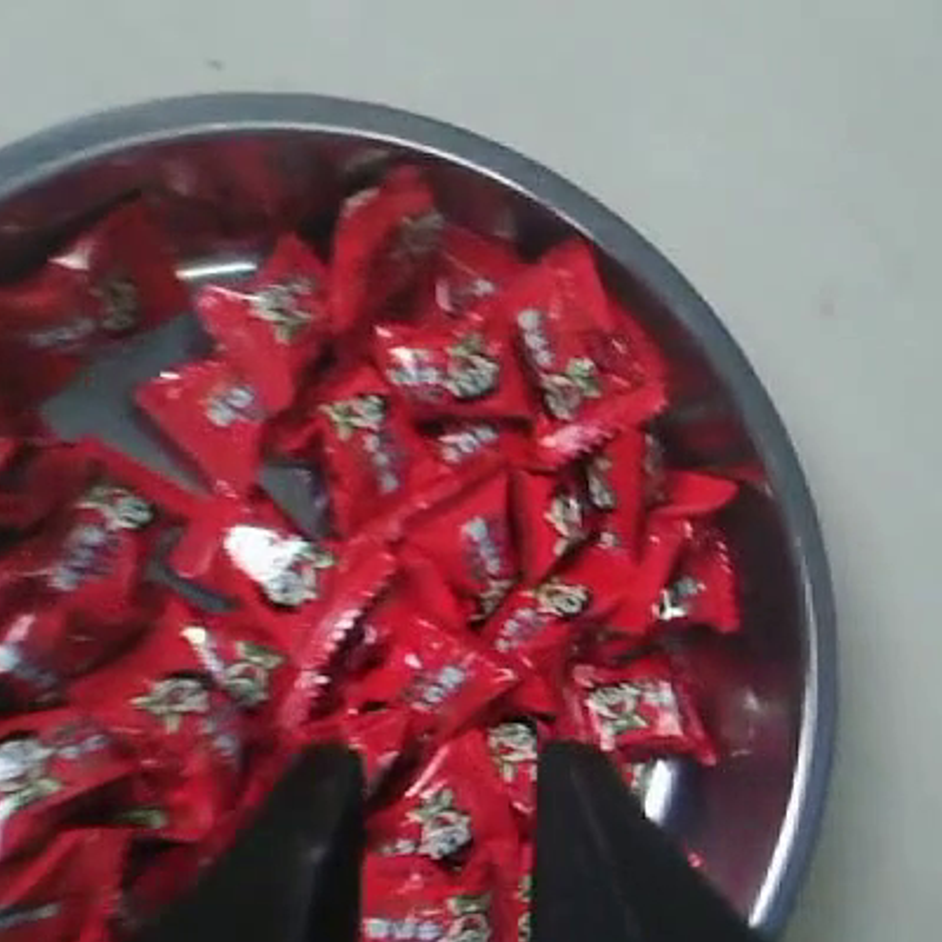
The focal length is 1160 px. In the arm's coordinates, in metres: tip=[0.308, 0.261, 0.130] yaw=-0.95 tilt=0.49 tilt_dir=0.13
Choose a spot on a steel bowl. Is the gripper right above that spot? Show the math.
Steel bowl: at (260, 163)
Where the gripper would land: (289, 705)
Error right in the picture ~ -0.011 m
Error up in the picture ~ 0.114 m
Picture right, in the arm's axes = (cos(yaw), sin(yaw)) = (cos(-0.95), sin(-0.95)) = (0.582, -0.813)
Picture up, in the arm's axes = (-sin(yaw), cos(yaw)) = (0.813, 0.582)
Move = error right * picture right + error up * picture up = -0.011 * (0.582, -0.813) + 0.114 * (0.813, 0.582) = (0.086, 0.075) m
Goal = tip + move = (0.308, 0.261) + (0.086, 0.075) = (0.394, 0.336) m
Length of the move = sqrt(0.086**2 + 0.075**2) = 0.114 m
Lined up (within 0.02 m)? 0.114 >= 0.02, so no
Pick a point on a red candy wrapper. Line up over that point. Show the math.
Red candy wrapper: at (109, 288)
Where the gripper would land: (289, 705)
Error right in the picture ~ -0.040 m
Error up in the picture ~ 0.087 m
Picture right, in the arm's axes = (cos(yaw), sin(yaw)) = (cos(-0.95), sin(-0.95)) = (0.582, -0.813)
Picture up, in the arm's axes = (-sin(yaw), cos(yaw)) = (0.813, 0.582)
Move = error right * picture right + error up * picture up = -0.040 * (0.582, -0.813) + 0.087 * (0.813, 0.582) = (0.047, 0.083) m
Goal = tip + move = (0.308, 0.261) + (0.047, 0.083) = (0.355, 0.344) m
Length of the move = sqrt(0.047**2 + 0.083**2) = 0.095 m
Lined up to begin with (within 0.02 m)? 0.095 >= 0.02, so no
